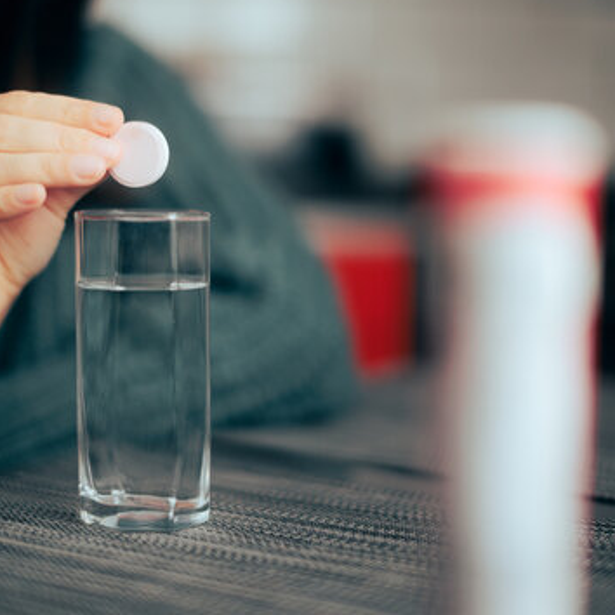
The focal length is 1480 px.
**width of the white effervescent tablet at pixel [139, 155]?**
About 2.5 cm.

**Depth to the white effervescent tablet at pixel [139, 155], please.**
About 57.0 cm.

